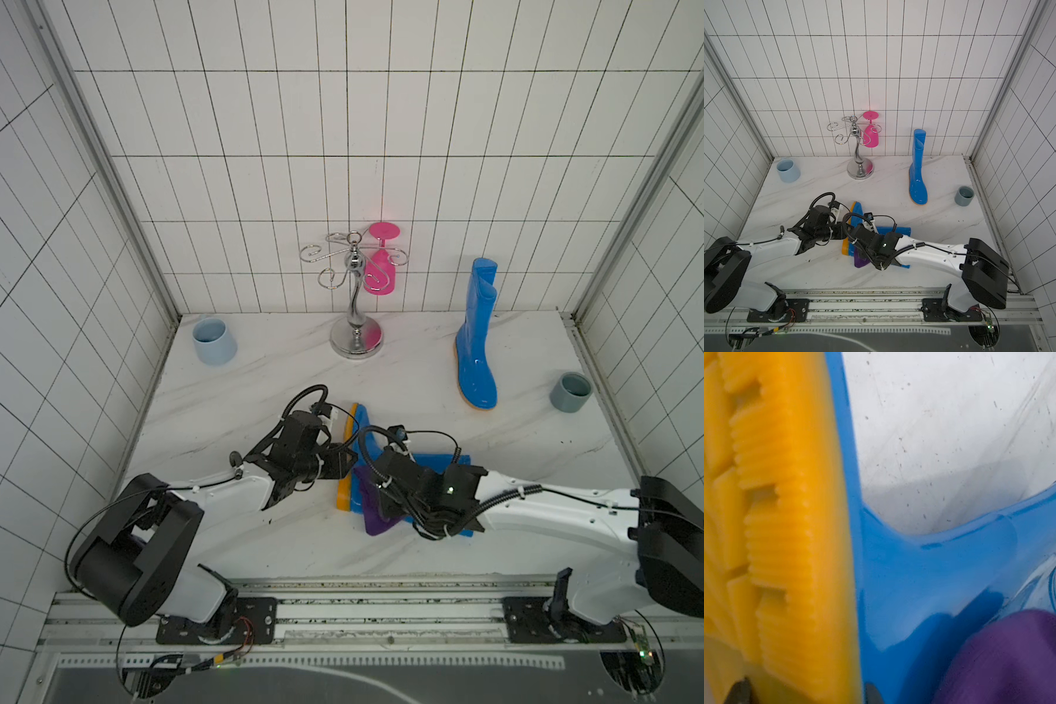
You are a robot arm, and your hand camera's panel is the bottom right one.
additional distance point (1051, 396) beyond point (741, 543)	0.289 m
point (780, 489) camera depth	0.057 m
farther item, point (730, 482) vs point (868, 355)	Point (868, 355)
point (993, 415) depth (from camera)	0.279 m
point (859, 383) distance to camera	0.184 m
